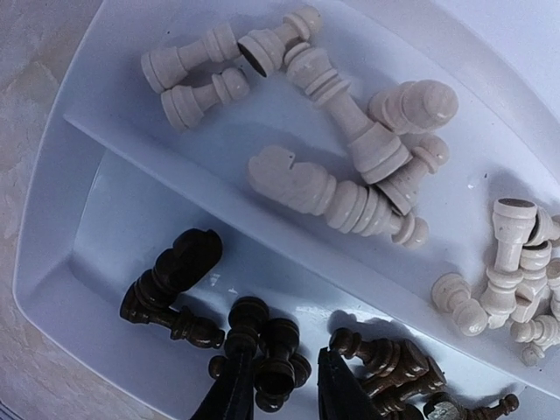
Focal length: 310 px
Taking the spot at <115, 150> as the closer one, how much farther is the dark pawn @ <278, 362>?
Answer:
0.023 m
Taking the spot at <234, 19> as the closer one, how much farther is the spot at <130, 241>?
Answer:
0.023 m
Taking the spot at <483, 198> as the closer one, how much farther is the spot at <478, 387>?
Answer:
0.021 m
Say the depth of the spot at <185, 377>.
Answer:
0.112 m
